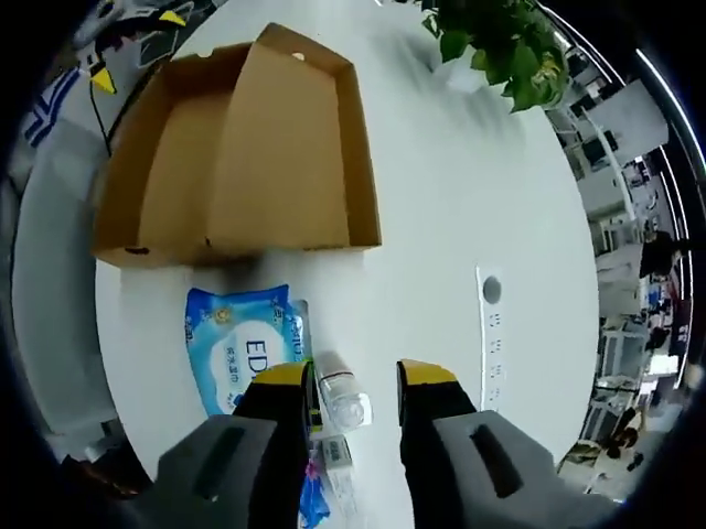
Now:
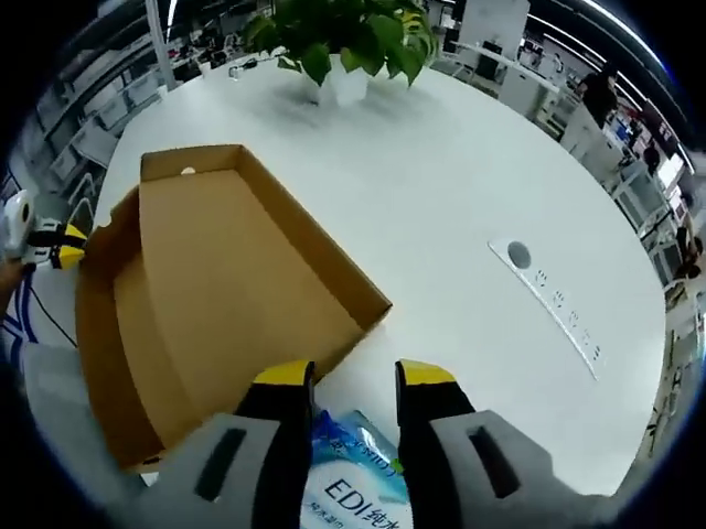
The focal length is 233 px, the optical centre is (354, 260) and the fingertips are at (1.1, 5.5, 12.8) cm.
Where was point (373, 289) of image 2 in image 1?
[377, 225]
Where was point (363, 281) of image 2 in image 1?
[374, 216]
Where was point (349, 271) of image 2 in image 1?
[369, 204]
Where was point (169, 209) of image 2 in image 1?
[269, 77]
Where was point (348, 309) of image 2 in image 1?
[350, 228]
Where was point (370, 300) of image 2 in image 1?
[368, 232]
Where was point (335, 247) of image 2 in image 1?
[372, 183]
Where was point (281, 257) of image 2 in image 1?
[330, 163]
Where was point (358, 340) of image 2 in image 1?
[336, 247]
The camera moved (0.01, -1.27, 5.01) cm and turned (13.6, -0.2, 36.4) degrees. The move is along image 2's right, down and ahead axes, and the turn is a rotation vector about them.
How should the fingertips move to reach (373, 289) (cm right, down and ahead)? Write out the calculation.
Match in image 1: (377, 225)
Lens distortion: small
With the camera's turn undone = (377, 225) rotated by (-13.6, 0.2, -36.4) degrees = (369, 270)
Parallax in y = 270 - 289 = -19 px
Pixels from centre = 270 - 260 = 10 px
Depth = (focal length * move down - pixels from centre * move ahead) / parallax = (233 * (-1.27) - 10 * 5.01) / (-19) = (-295.91 - 50.1) / (-19) = -346.01 / (-19) = 18.2 cm
Right of the camera = (x - centre x) * depth / focal length = (373 - 354) * 18.2 / 233 = 1.5 cm
Down from the camera = (y - centre y) * depth / focal length = (289 - 260) * 18.2 / 233 = 2.3 cm
From the fingertips = (right, down, depth) - fingertips = (1.5, 2.3, 18.2) - (1.1, 5.5, 12.8) = (0.4, -3.2, 5.4) cm
Between the fingers? no
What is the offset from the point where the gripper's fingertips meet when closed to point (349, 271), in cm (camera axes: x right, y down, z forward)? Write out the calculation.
Match in image 1: (369, 204)
Lens distortion: too large to triangulate
Estimated depth ≈ 19.6 cm
Right of the camera = (x - centre x) * depth / focal length = (349 - 354) * 19.6 / 233 = -0.4 cm
Down from the camera = (y - centre y) * depth / focal length = (271 - 260) * 19.6 / 233 = 0.9 cm
From the fingertips = (right, down, depth) - fingertips = (-0.4, 0.9, 19.6) - (1.1, 5.5, 12.8) = (-1.5, -4.6, 6.8) cm
Between the fingers? no
